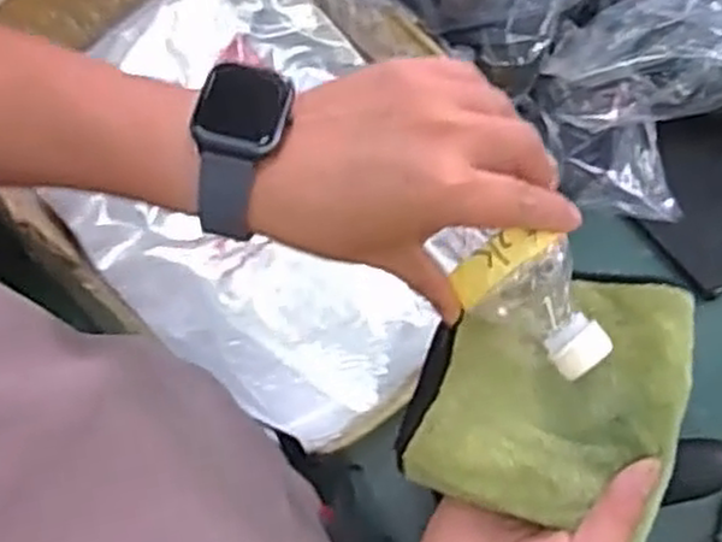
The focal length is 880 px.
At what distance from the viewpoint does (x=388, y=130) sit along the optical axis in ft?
1.27

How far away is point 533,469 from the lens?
0.44 metres

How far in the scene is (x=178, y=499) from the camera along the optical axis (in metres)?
0.36

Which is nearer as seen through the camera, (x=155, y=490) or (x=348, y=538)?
(x=155, y=490)

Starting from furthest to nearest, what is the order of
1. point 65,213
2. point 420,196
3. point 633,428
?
point 65,213 → point 633,428 → point 420,196

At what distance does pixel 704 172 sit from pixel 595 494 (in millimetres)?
497

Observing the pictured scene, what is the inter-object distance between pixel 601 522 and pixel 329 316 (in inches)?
15.68

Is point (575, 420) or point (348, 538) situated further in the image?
point (348, 538)

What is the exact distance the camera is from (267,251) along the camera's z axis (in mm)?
796

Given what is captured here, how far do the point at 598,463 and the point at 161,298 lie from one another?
18.27 inches

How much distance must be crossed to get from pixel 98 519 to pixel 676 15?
0.59 m

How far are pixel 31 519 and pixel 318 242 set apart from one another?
18.0 cm

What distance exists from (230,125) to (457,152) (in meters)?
0.10

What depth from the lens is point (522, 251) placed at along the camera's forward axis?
1.390 feet

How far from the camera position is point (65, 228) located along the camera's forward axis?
783 mm

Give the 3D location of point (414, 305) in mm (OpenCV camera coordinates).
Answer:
(49, 30, 766)

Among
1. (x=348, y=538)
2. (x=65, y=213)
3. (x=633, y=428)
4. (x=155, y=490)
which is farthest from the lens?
(x=65, y=213)

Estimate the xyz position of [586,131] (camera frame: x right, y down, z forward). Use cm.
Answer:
(19.9, -12.1, 75.7)

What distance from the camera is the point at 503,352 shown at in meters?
0.48

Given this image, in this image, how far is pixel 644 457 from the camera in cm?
43.8

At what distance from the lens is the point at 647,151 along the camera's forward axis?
81.6cm

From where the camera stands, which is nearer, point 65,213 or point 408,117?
point 408,117

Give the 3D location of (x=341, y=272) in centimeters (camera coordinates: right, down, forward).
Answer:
(-1.5, 0.2, 78.2)
